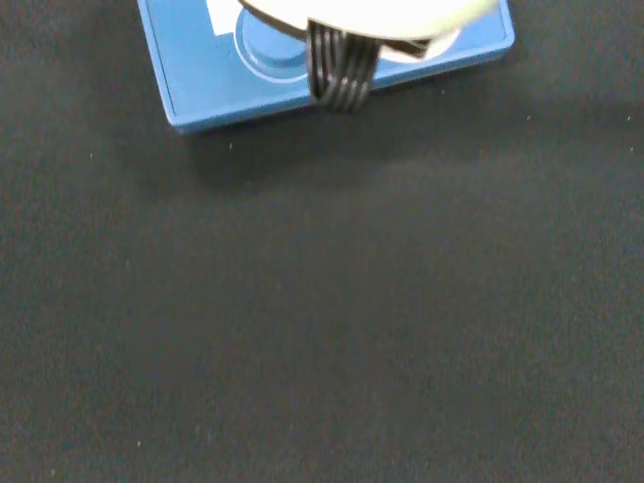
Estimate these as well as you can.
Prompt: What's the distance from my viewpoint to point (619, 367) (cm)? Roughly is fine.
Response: 25 cm.

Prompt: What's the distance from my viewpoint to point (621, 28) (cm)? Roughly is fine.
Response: 31 cm.

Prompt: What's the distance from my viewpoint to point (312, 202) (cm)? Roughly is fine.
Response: 28 cm.

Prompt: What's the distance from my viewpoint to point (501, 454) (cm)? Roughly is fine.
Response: 24 cm.

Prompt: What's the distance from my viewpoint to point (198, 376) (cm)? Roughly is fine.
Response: 26 cm.

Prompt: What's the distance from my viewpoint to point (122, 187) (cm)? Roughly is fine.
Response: 29 cm.

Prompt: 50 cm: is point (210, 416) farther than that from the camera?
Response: Nope.

